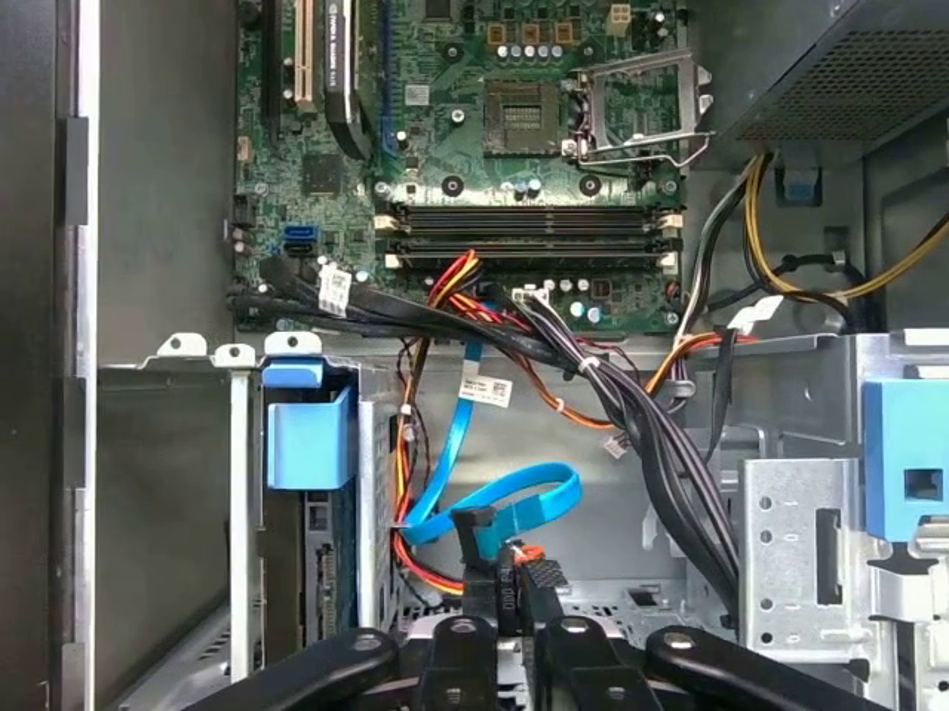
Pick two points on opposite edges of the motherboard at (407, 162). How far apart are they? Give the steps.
Actual size ≈ 24.3 cm
Edges: (238, 158), (681, 169)
Size in pixels = √((681 − 238)² + (169 − 158)²) = 443 px
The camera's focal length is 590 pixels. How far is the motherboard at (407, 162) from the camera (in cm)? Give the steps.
Depth = focal length × actual size ÷ size in pixels = 590 × 24.3 ÷ 443 = 32.4 cm
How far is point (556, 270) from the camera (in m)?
0.317
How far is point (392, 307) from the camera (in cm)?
24.8
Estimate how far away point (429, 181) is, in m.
0.324
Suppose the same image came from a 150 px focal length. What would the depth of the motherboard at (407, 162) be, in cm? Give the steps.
Depth = focal length × actual size ÷ size in pixels = 150 × 24.3 ÷ 443 = 8.2 cm
